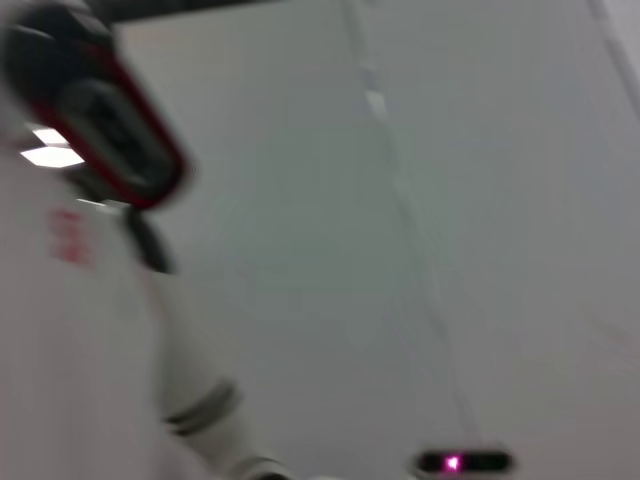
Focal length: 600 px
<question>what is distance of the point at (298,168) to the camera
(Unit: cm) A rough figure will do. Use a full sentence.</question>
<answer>Seen from the camera, the point at (298,168) lies at a depth of 92 cm.</answer>
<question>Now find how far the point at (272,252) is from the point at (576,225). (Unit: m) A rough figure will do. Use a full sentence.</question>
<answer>The segment joining the point at (576,225) and the point at (272,252) has a length of 0.45 m.</answer>
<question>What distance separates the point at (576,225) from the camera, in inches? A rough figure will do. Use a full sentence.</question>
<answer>The camera sees the point at (576,225) at a depth of 35 in.</answer>
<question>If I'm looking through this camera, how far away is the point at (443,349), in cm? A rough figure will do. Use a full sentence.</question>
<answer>From where the picture was taken, the point at (443,349) is about 84 cm away.</answer>
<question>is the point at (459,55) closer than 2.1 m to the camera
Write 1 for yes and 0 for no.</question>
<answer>1</answer>
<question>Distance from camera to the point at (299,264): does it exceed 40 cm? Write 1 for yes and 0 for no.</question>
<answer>1</answer>
